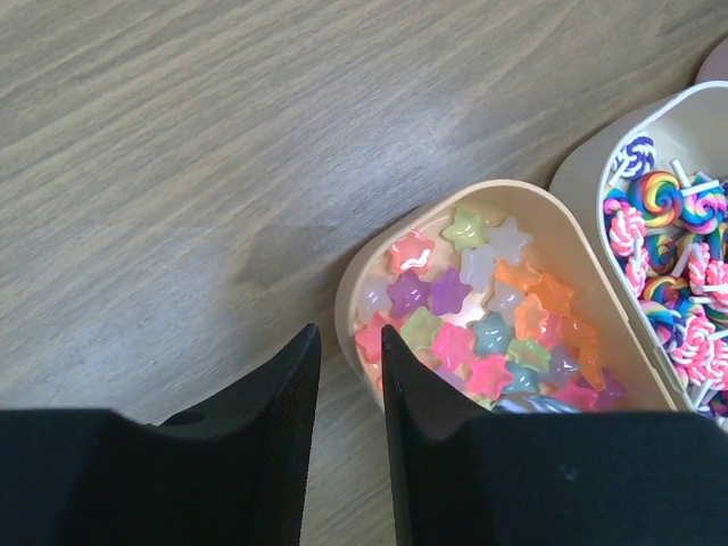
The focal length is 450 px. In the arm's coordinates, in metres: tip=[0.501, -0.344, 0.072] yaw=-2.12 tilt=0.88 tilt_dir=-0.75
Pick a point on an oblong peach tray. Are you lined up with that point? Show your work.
Oblong peach tray: at (560, 250)
Where the gripper would land if it went straight down: (337, 326)
Offset right in the image ≈ 0.094 m
Offset up in the image ≈ 0.029 m
Image right, in the arm's axes = (cos(yaw), sin(yaw)) = (cos(-2.12), sin(-2.12)) = (-0.522, -0.853)
Image up, in the arm's axes = (-sin(yaw), cos(yaw)) = (0.853, -0.522)
Move = offset right * image right + offset up * image up = 0.094 * (-0.522, -0.853) + 0.029 * (0.853, -0.522) = (-0.024, -0.095) m
Goal = tip + move = (0.501, -0.344) + (-0.024, -0.095) = (0.477, -0.439) m
Length of the move = sqrt((-0.024)^2 + (-0.095)^2) = 0.098 m
Lined up (within 0.02 m)? 0.098 >= 0.02, so no
